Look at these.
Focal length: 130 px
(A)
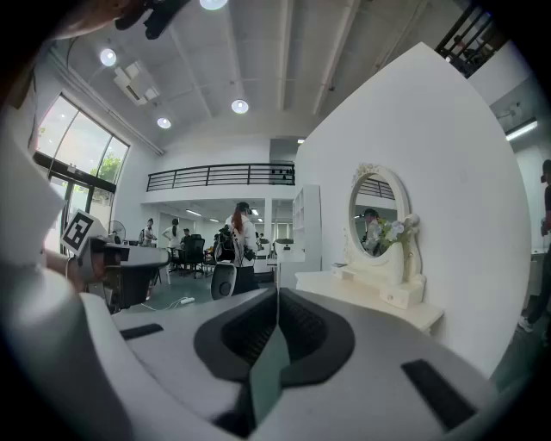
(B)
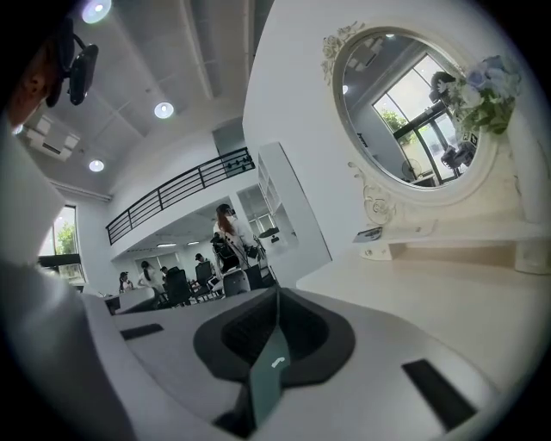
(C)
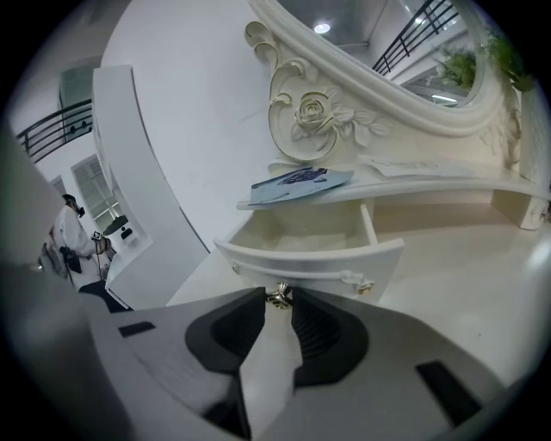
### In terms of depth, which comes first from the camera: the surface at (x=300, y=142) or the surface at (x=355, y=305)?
the surface at (x=355, y=305)

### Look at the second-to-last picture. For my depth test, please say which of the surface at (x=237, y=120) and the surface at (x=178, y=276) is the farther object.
the surface at (x=237, y=120)

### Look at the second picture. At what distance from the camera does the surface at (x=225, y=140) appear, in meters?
approx. 3.52 m

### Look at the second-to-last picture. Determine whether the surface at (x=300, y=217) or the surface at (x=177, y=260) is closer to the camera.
the surface at (x=300, y=217)

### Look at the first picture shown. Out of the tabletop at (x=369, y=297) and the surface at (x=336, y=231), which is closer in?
the tabletop at (x=369, y=297)

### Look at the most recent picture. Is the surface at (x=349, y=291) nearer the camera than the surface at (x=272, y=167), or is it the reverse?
the surface at (x=349, y=291)

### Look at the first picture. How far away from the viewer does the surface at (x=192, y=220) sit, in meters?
approx. 5.48 m

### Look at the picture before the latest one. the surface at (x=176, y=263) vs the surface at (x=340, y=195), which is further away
the surface at (x=176, y=263)

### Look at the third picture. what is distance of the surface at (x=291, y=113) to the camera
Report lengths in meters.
approx. 0.18 m

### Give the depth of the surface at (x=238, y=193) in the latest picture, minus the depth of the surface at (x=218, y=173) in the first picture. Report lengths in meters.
-3.76 m

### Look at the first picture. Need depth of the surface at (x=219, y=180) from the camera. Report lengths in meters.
approx. 4.16 m

